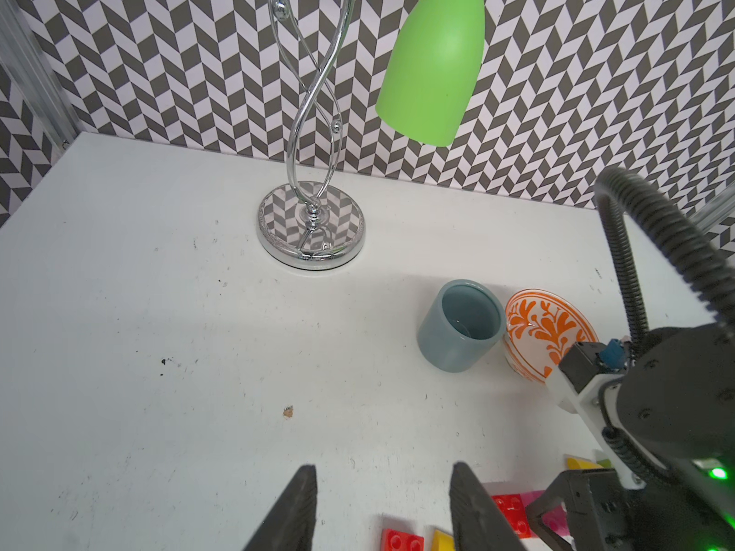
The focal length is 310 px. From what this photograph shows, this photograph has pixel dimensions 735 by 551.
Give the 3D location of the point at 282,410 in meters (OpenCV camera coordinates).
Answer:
(-0.083, 0.126, 0.295)

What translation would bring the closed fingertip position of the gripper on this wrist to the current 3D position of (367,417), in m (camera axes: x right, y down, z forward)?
(0.000, 0.080, 0.215)

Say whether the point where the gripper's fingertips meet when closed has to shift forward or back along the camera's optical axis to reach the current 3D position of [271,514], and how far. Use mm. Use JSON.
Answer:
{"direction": "back", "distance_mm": 24}

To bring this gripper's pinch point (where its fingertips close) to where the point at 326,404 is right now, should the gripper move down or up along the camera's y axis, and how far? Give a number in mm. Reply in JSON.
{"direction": "down", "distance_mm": 67}

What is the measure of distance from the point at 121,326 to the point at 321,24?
0.408 metres

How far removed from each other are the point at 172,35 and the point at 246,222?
22.8cm

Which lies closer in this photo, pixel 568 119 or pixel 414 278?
pixel 414 278

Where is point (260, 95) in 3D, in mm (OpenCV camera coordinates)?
(-152, -240, 460)

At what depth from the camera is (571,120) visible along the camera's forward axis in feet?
1.715

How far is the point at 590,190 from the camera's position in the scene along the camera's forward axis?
2.061 feet

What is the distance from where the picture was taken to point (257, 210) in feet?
1.488

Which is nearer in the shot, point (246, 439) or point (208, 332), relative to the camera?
point (246, 439)

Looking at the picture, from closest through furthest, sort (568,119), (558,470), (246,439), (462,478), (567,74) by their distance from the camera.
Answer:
1. (462,478)
2. (246,439)
3. (558,470)
4. (567,74)
5. (568,119)

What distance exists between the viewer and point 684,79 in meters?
0.485

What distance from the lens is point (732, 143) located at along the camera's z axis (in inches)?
22.46

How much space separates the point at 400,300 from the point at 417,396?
0.394 feet

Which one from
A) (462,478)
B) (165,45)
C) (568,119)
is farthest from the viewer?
(568,119)

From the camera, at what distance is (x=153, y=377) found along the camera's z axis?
0.292 metres

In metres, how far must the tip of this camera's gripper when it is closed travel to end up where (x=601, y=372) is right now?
0.197

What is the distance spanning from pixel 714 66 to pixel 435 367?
0.596m

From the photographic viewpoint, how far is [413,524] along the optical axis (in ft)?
0.845

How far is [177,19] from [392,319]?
43.4cm

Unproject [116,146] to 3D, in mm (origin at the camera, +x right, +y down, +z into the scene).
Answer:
(-376, -179, 479)

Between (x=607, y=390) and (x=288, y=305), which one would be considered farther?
(x=288, y=305)

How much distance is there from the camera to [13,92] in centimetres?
41.5

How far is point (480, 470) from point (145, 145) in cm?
61.8

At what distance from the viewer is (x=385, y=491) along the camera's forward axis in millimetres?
269
